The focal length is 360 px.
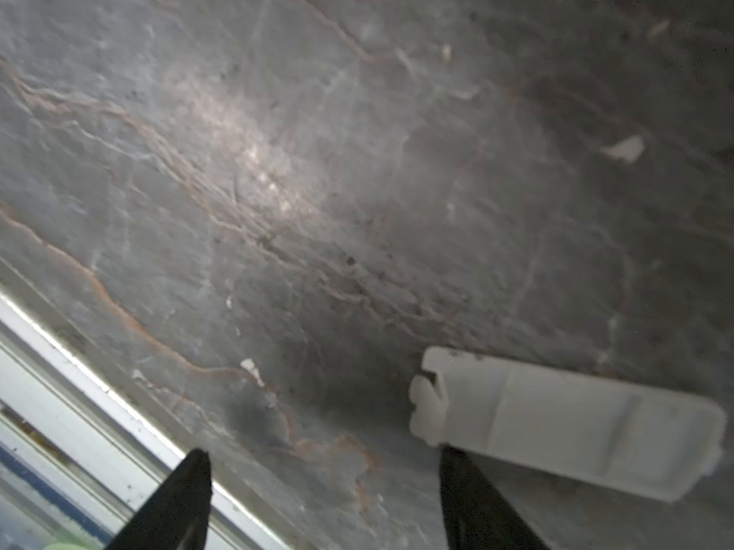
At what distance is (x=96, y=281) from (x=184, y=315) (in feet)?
0.08

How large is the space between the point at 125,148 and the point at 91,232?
24 millimetres

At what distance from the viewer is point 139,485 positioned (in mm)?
119

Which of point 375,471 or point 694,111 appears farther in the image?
point 375,471

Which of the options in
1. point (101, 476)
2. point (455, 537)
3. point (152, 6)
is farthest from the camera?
point (101, 476)

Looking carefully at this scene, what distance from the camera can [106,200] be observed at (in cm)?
7.9

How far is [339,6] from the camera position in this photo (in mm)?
62

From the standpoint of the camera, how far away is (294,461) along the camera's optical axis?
10.6 centimetres

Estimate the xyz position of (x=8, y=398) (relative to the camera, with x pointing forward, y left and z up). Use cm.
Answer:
(10.9, 11.9, -3.8)

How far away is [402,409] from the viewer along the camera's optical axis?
0.310ft

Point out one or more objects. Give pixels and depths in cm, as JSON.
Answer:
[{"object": "loose white cover", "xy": [567, 423], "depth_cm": 9.1}]

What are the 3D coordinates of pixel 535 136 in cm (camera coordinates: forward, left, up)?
(6.8, -3.0, 2.3)

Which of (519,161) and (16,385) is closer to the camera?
(519,161)

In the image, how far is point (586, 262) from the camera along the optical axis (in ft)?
0.25

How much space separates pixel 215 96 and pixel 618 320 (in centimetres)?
9.2

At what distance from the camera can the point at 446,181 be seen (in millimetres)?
72

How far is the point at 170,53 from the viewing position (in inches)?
2.60

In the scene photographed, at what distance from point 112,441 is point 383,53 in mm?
133
